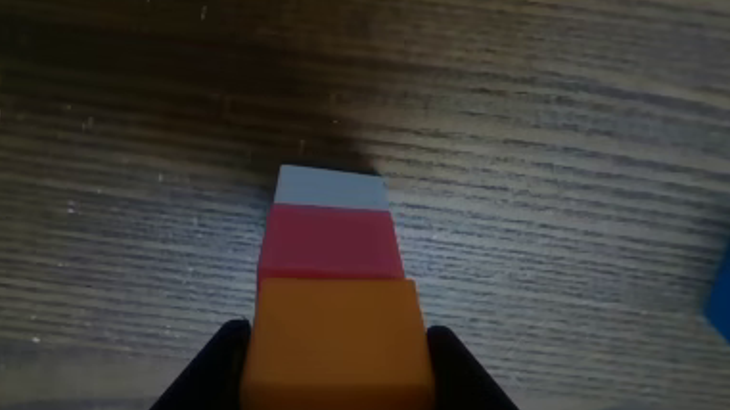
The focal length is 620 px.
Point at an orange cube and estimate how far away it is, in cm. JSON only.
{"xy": [336, 380], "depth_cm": 8.2}
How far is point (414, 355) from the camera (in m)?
0.09
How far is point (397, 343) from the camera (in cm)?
8.9
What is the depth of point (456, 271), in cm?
16.6
